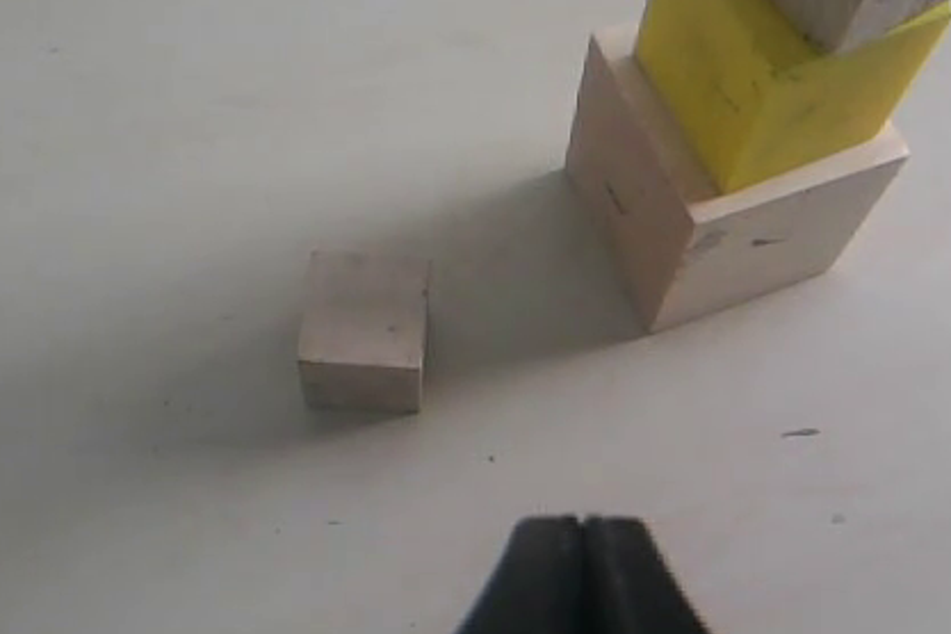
What's the camera's distance to the greyish-white cube @ column 363, row 329? Give it in cm.
35 cm
Depth estimate for the tan cube @ column 698, row 252, please. Give it in cm.
36 cm
Can the hand, opened 2 cm, get around the greyish-white cube @ column 363, row 329? Write 1 for yes and 0 for no.
0
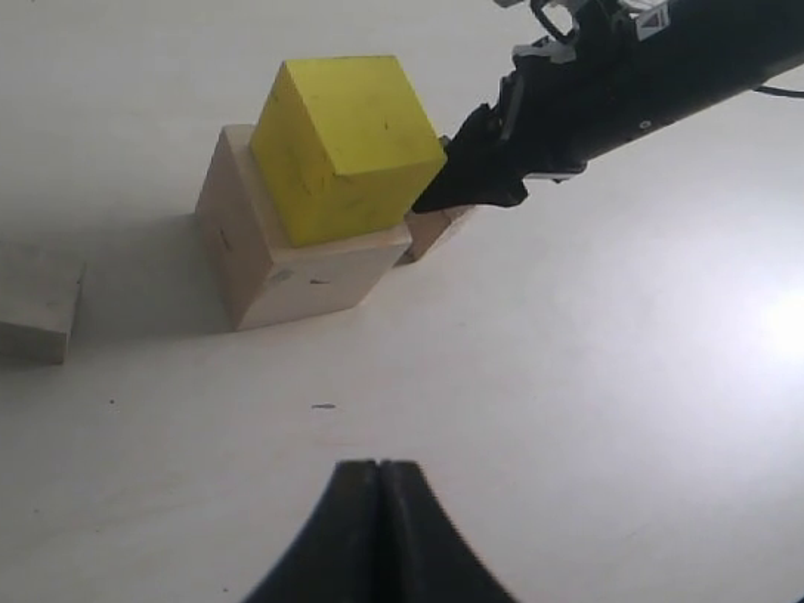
What's the camera's distance to the greyish-white cube @ column 22, row 317? Give it in cm.
32 cm
Depth estimate for the top cube @ column 345, row 144, please. Give it in cm.
30 cm
Can the hand, opened 10 cm, get around the top cube @ column 345, row 144? Write 1 for yes and 0 for no.
1
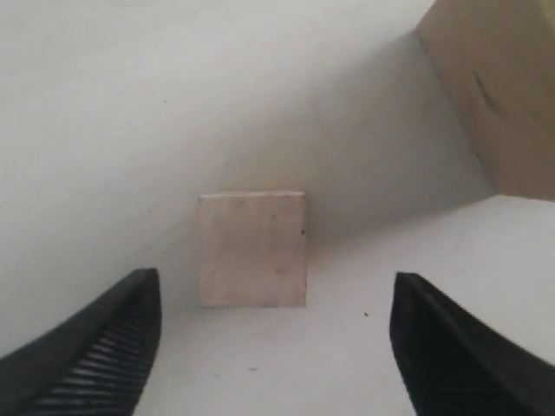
What's the camera's distance to the greyish-white cube? Give it in cm.
15 cm
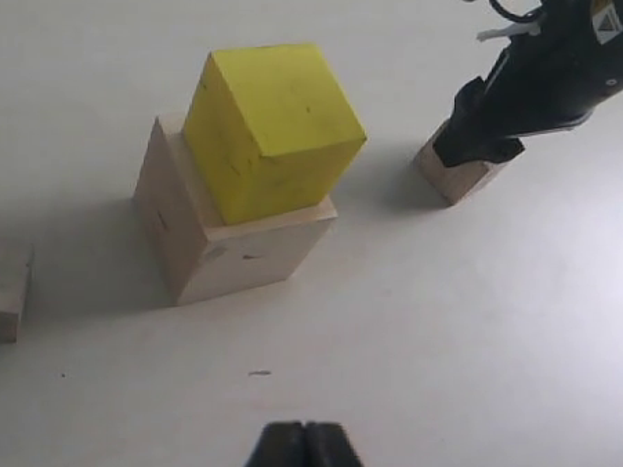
What's the camera's distance to the top cube @ column 272, row 133? Give it in cm.
30 cm
